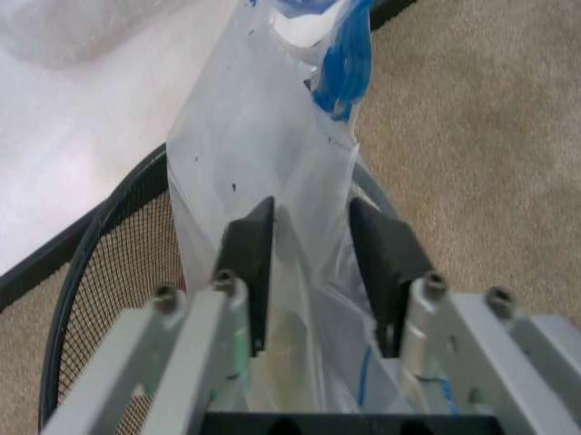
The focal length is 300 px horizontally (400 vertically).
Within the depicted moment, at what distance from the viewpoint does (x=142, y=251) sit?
1.536 feet

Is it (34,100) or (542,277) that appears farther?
(542,277)

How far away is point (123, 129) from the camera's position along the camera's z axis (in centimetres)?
37.4

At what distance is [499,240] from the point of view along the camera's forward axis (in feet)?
1.410

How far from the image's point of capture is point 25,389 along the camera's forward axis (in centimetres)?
42.7

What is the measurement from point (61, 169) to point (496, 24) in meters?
0.704

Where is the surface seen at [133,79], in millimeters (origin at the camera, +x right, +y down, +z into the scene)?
(-181, -120, 339)

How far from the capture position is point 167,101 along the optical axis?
0.385 m

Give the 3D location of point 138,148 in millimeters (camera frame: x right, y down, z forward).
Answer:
(-210, -72, 406)

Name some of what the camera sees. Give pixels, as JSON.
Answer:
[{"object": "bag", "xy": [263, 153]}]

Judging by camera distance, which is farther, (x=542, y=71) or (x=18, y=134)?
(x=542, y=71)

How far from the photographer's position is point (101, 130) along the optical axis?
357 mm

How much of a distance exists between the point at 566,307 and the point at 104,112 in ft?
2.052

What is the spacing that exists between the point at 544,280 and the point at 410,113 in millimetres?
264

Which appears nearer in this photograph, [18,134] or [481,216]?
[18,134]

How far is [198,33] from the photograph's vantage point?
1.146 ft

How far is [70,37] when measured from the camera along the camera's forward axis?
0.262 meters

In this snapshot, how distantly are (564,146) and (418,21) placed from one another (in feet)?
0.921
